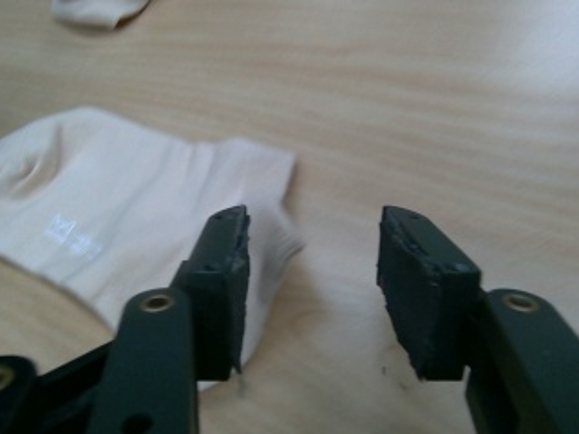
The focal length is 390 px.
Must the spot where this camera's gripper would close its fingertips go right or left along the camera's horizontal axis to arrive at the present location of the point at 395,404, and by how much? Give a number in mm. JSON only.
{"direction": "right", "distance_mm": 23}

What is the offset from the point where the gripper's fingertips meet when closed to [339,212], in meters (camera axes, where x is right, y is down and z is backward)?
(0.011, -0.008, -0.035)

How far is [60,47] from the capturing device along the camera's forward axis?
0.831 feet

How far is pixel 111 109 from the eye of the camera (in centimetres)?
20.9

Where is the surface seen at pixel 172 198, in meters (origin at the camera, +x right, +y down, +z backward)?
(-0.049, -0.008, -0.163)

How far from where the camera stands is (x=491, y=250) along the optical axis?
0.13 metres

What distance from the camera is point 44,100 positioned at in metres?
0.23

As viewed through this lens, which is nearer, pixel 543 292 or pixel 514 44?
pixel 543 292

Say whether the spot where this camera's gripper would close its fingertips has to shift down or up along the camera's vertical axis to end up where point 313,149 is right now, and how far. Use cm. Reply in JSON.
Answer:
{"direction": "up", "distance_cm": 3.5}

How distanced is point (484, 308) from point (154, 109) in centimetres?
18.2

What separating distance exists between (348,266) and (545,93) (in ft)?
0.34

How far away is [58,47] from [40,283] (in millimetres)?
173

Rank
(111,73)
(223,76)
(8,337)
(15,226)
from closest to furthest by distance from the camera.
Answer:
(8,337) < (15,226) < (223,76) < (111,73)

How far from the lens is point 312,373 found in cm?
12.1

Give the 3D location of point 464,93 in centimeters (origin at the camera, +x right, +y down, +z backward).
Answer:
(7.2, -5.1, -16.3)

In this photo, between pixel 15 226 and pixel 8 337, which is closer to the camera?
pixel 8 337

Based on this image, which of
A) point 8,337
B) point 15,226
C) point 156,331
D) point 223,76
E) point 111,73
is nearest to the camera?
point 156,331

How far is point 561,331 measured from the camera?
0.06 meters

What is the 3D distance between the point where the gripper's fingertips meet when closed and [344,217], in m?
0.04

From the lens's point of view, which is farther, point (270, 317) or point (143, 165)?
point (143, 165)

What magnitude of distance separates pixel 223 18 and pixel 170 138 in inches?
3.59

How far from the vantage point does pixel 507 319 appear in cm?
6.5

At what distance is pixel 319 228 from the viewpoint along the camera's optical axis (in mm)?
146

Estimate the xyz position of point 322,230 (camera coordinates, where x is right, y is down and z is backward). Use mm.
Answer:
(12, 5, -145)

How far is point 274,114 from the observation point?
180mm

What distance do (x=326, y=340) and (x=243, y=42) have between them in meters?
0.16

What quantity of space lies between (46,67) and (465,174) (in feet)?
0.83
